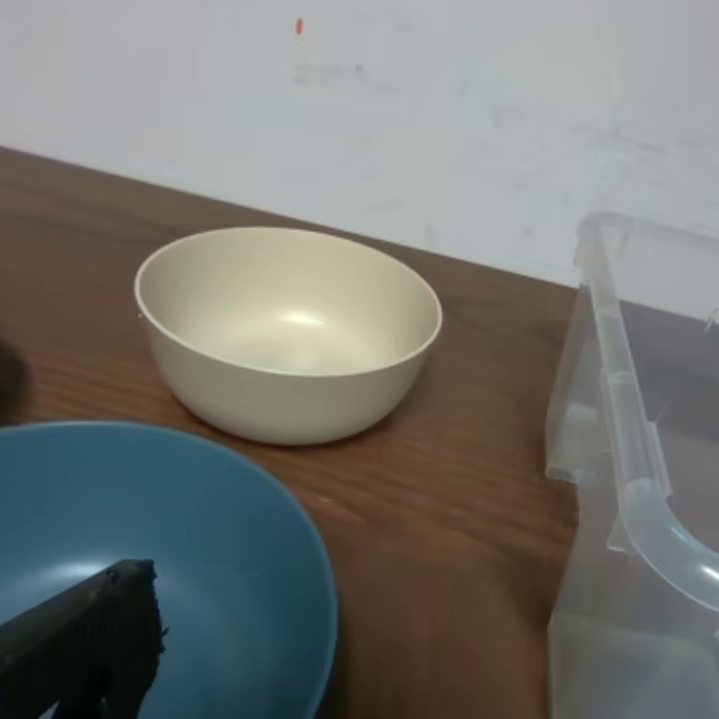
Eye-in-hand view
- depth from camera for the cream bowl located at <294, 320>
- 43.9 cm.
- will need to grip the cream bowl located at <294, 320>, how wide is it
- 14.8 cm.
